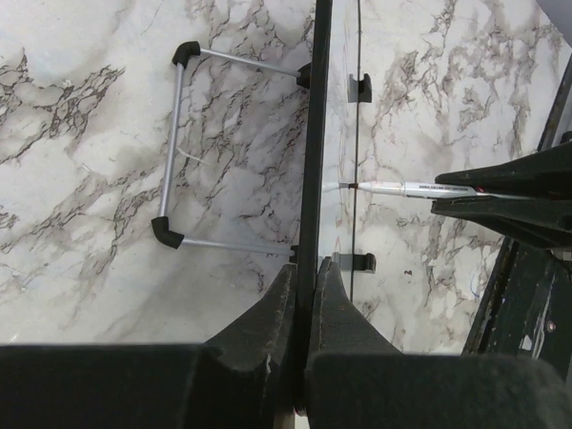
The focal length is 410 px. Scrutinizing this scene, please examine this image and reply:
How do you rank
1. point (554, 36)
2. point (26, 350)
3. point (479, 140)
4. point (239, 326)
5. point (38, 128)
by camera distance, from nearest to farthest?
point (26, 350) → point (239, 326) → point (38, 128) → point (479, 140) → point (554, 36)

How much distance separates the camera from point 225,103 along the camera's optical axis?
0.33m

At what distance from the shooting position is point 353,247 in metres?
0.34

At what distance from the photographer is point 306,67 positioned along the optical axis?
14.61 inches

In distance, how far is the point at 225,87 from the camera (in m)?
0.34

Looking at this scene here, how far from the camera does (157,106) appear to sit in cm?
31.0

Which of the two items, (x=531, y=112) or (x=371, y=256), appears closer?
(x=371, y=256)

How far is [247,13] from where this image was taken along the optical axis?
361mm

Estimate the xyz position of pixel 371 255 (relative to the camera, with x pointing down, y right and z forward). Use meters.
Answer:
(0.033, 0.070, 0.333)

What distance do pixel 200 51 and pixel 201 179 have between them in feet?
0.34

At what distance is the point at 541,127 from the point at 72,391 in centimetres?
62.4

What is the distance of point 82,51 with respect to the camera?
0.974 ft

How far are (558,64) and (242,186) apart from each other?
21.73 inches

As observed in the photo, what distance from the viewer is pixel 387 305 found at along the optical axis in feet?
1.17

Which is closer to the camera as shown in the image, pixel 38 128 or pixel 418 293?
pixel 38 128

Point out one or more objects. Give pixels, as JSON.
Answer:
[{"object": "wire stand", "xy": [170, 149]}]

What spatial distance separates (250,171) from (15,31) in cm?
17.4

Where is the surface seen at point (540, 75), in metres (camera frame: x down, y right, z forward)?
(-0.198, 0.362, 0.552)
